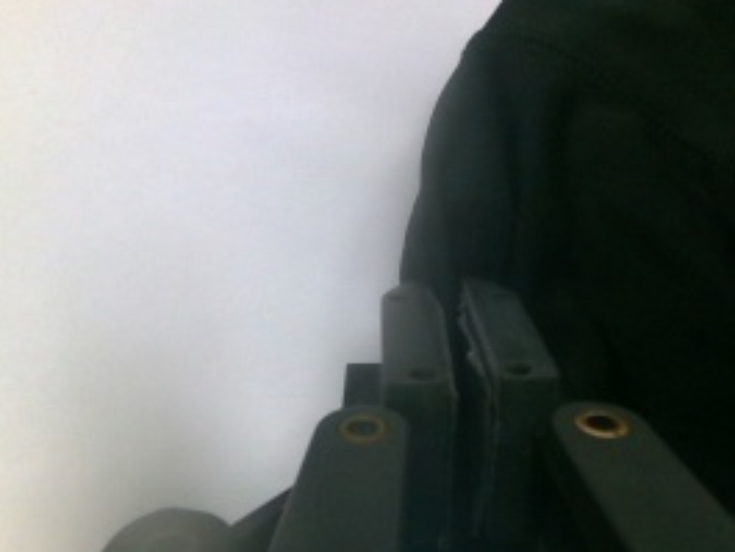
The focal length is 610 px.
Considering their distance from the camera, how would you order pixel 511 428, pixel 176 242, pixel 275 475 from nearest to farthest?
pixel 511 428, pixel 275 475, pixel 176 242

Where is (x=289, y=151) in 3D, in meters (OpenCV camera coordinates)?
(-0.018, -0.029, 0.143)

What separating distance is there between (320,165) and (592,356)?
0.239ft

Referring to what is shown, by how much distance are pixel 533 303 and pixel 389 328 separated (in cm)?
4.4

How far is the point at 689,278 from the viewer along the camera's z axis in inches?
4.90

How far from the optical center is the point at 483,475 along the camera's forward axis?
7.8cm

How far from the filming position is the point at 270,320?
0.121m

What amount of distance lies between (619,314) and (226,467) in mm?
82

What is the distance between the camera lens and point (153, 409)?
113 mm

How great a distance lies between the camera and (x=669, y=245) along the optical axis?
12.9cm

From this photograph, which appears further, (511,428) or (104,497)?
(104,497)

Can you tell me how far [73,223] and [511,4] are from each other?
0.124 meters

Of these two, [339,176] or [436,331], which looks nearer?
[436,331]

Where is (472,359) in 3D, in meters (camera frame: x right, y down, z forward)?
(0.015, 0.012, 0.086)

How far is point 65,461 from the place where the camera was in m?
0.109

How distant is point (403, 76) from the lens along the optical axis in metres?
0.153

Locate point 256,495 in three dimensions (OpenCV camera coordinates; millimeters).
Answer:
(-19, 38, 104)

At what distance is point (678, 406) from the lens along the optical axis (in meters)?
0.109

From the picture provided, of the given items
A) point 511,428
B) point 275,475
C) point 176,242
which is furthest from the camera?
point 176,242

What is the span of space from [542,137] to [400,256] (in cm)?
5.0

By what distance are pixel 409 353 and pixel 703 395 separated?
0.211ft

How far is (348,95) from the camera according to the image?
15.1 cm
